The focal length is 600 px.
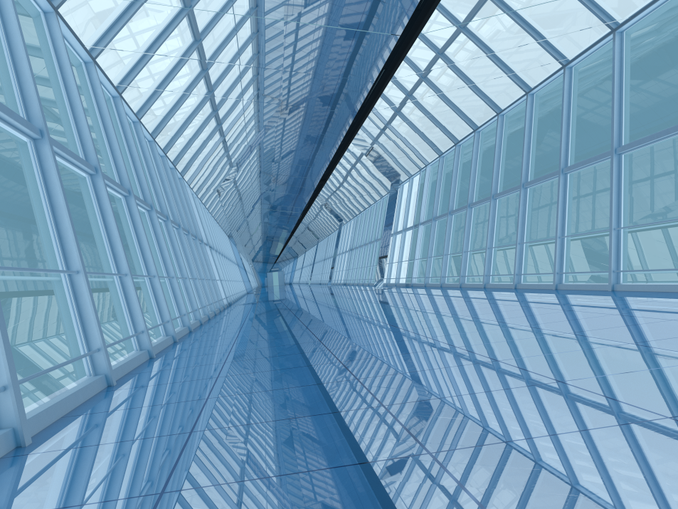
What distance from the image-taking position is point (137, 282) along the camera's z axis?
18121mm

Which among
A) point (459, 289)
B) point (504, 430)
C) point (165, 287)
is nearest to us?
point (504, 430)

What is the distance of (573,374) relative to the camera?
394cm

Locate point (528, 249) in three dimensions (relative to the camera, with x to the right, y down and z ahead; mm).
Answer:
(9972, -341, 33287)

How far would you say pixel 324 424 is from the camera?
11.0 ft

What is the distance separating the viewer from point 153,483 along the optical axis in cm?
271

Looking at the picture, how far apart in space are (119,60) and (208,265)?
41.1 feet

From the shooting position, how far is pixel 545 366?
4.30m

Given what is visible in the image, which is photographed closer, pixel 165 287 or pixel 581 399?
pixel 581 399

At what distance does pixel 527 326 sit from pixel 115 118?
22.2m

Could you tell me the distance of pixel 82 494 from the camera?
2.66 m

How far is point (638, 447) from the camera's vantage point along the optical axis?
248 centimetres

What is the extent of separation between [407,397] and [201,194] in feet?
69.6

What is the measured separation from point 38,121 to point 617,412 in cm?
519

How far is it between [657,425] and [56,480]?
96.4 inches

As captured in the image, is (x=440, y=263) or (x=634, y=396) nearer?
(x=634, y=396)

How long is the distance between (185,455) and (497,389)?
1.70 metres

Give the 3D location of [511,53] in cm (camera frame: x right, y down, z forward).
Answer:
(305, -339, 1010)

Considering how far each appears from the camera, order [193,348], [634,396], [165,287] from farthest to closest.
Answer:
[165,287]
[193,348]
[634,396]

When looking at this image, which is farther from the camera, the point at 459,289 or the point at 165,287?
the point at 165,287

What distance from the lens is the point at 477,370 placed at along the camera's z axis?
4.41 metres

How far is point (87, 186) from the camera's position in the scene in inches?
890

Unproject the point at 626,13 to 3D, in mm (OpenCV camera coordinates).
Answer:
(4938, -3970, 9653)
